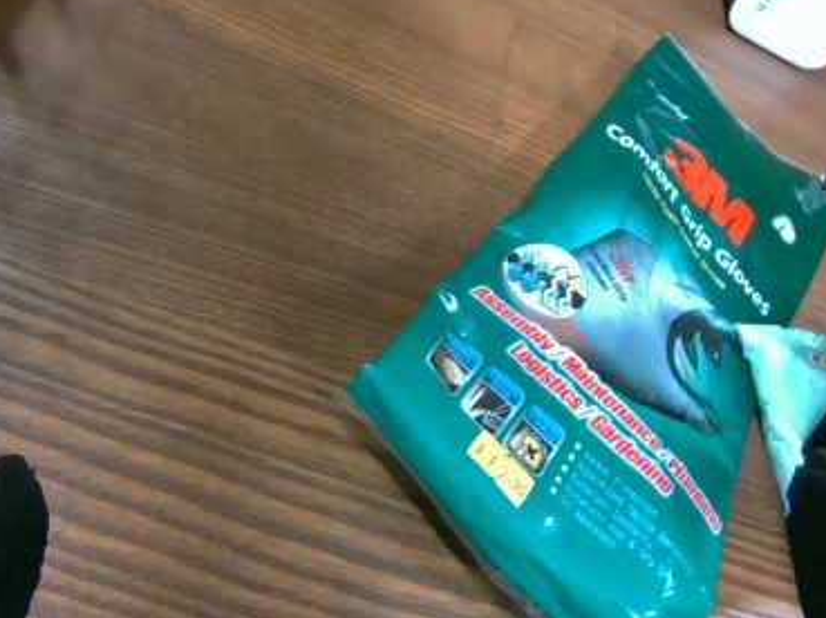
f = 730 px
- The packet at [556, 392], left or right of the fingertips, and how much in cm?
- Right: 4.4 cm
- From where this photo was taken, how far away is the packet at [556, 392] in cm?
- Approx. 23.5 cm
